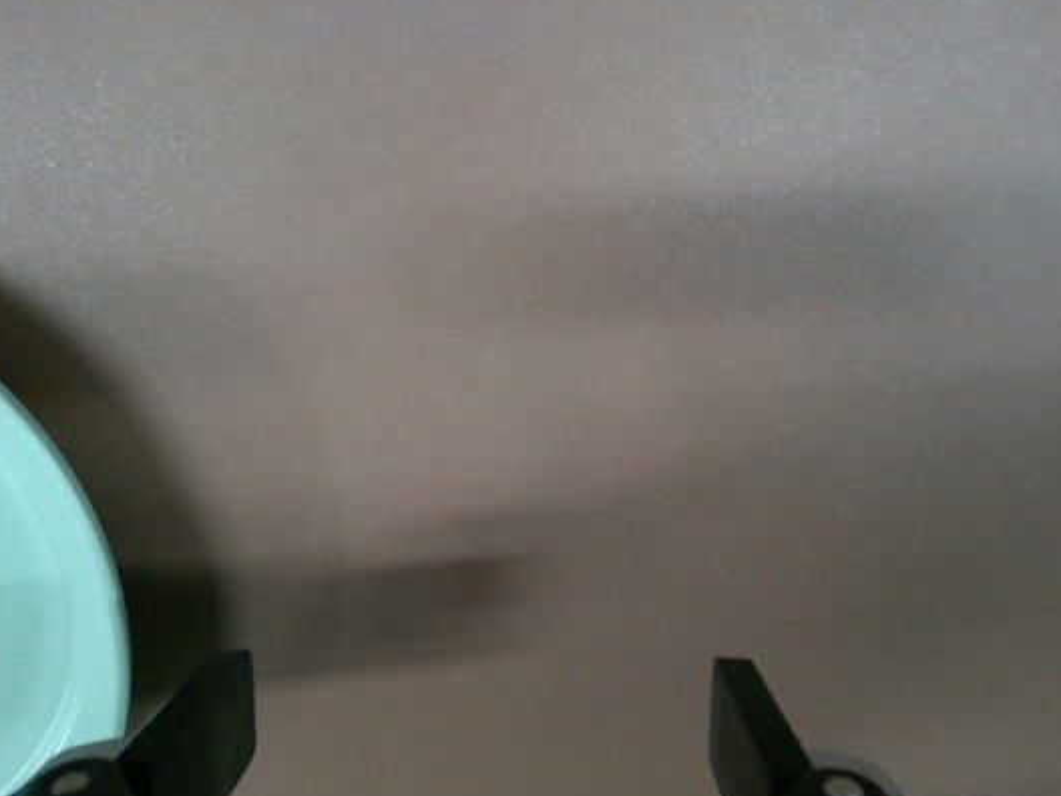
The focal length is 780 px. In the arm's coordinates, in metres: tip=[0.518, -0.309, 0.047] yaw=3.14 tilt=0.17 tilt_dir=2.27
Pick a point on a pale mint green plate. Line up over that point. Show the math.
Pale mint green plate: pixel (7, 642)
Spot straight below the gripper: (473, 583)
Error right in the picture ≈ -0.120 m
Error up in the picture ≈ -0.004 m
Picture right, in the arm's axes = (cos(yaw), sin(yaw)) = (cos(3.14), sin(3.14)) = (-1.000, 0.002)
Picture up, in the arm's axes = (-sin(yaw), cos(yaw)) = (-0.002, -1.000)
Move = error right · picture right + error up · picture up = -0.120 · (-1.000, 0.002) + (-0.004) · (-0.002, -1.000) = (0.120, 0.004) m
Goal = tip + move = (0.518, -0.309) + (0.120, 0.004) = (0.638, -0.305) m
Length of the move = √(0.120² + 0.004²) = 0.120 m
Lined up before the move (within 0.02 m)? 0.120 ≥ 0.02, so no
